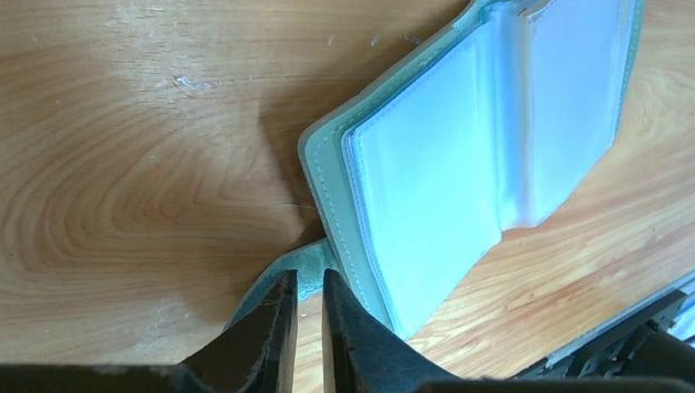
(1) please estimate depth for the card holder @ (453, 161)
I need it in centimetres.
Solution: roughly 15.5 cm
(2) Could you estimate how far pixel (62, 235) is from the camera? I need it in centimetres.
Solution: roughly 10.0 cm
(3) depth of pixel (72, 129)
I need it in centimetres.
Solution: roughly 9.3 cm
(4) Tell me the distance from the camera to pixel (345, 350). I need it in centimetres.
Solution: roughly 8.3 cm
(5) Which is the more faraway one, pixel (373, 266) or pixel (608, 161)?
Solution: pixel (608, 161)
(6) camera to pixel (387, 94) distance pls
I need it in centimetres.
Solution: roughly 12.8 cm
